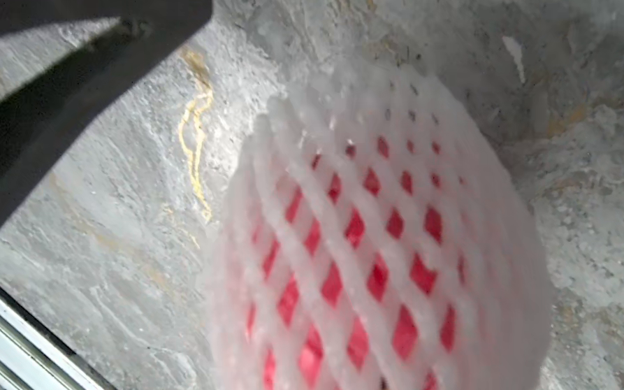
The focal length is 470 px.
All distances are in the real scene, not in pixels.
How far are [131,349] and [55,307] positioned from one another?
1.76 inches

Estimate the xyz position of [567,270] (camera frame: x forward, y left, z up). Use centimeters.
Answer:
(16.2, -9.3, -2.5)

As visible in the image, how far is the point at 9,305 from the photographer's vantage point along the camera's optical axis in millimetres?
256

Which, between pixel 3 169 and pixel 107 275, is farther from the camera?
pixel 107 275

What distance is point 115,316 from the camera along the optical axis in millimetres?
234

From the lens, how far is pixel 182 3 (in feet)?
0.337

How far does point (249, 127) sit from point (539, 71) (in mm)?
103

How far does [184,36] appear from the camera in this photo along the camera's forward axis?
0.108 meters

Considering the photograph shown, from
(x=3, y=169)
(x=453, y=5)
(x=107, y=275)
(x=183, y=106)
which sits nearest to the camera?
(x=3, y=169)

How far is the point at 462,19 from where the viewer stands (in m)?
0.156

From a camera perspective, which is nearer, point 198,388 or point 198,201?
point 198,201

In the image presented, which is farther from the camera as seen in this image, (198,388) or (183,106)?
(198,388)

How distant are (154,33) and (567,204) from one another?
0.443 feet

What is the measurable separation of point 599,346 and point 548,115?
8.3cm

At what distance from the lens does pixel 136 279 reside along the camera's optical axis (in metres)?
0.223

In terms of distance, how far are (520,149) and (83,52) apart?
129 millimetres

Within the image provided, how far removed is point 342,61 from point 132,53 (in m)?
0.085

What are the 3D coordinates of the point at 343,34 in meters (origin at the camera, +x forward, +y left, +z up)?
(0.169, -0.011, 0.049)

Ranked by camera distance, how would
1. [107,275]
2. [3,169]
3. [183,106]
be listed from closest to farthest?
[3,169] < [183,106] < [107,275]

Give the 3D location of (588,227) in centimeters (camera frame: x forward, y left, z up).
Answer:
(15.6, -9.6, -1.1)

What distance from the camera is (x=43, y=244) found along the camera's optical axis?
9.28 inches

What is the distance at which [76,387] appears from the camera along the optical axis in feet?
0.845

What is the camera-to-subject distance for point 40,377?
0.858 feet
